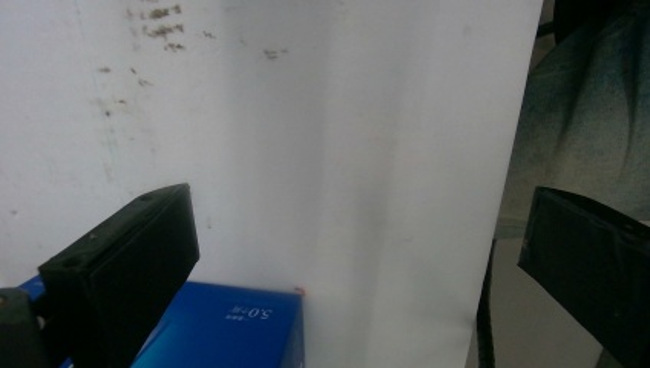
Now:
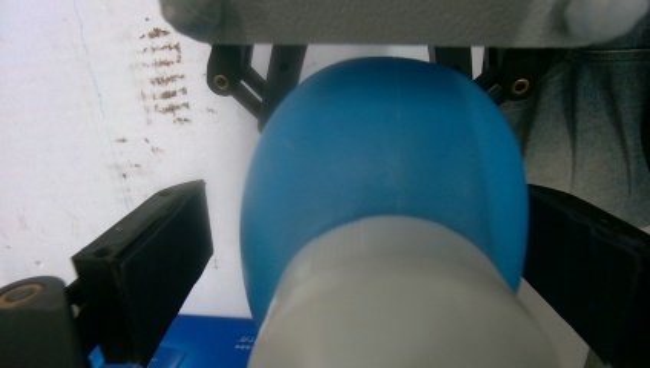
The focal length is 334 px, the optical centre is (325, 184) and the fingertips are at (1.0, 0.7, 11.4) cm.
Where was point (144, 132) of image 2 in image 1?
[131, 61]
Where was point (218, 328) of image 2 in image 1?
[207, 296]
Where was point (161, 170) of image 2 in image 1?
[150, 108]
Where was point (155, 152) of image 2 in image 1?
[143, 86]
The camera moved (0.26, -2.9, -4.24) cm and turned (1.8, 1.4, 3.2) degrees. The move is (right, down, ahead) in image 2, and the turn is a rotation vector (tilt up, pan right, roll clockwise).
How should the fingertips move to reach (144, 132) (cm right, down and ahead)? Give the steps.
Same point in image 1: (131, 61)
Lens distortion: small
With the camera's turn undone = (131, 61) rotated by (-1.8, -1.4, -3.2) degrees = (116, 82)
Shift in y = 82 - 132 = -50 px
Pixels from centre = 82 - 184 = -102 px
Depth = (focal length * move down - pixels from centre * move ahead) / shift = (334 * (-2.9) - (-102) * (-4.24)) / (-50) = (-968.6 - 432.48) / (-50) = -1401.08 / (-50) = 28.0 cm
Right of the camera = (x - centre x) * depth / focal length = (144 - 325) * 28.0 / 334 = -15.2 cm
Down from the camera = (y - centre y) * depth / focal length = (132 - 184) * 28.0 / 334 = -4.4 cm
Offset = (right, down, depth) - fingertips = (-15.2, -4.4, 28.0) - (1.0, 0.7, 11.4) = (-16.2, -5.1, 16.6) cm
If I closed now, would that point be between the fingertips? no
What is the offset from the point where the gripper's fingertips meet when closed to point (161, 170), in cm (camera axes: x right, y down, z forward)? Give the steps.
Same point in image 1: (150, 108)
Lens distortion: small
With the camera's turn undone = (150, 108) rotated by (-1.8, -1.4, -3.2) degrees = (137, 128)
Shift in y = 128 - 170 = -42 px
Pixels from centre = 128 - 184 = -56 px
Depth = (focal length * move down - pixels from centre * move ahead) / shift = (334 * (-2.9) - (-56) * (-4.24)) / (-42) = (-968.6 - 237.44) / (-42) = -1206.04 / (-42) = 28.7 cm
Right of the camera = (x - centre x) * depth / focal length = (161 - 325) * 28.7 / 334 = -14.1 cm
Down from the camera = (y - centre y) * depth / focal length = (170 - 184) * 28.7 / 334 = -1.2 cm
Offset = (right, down, depth) - fingertips = (-14.1, -1.2, 28.7) - (1.0, 0.7, 11.4) = (-15.1, -1.9, 17.3) cm
If I closed now, would that point be between the fingertips? no
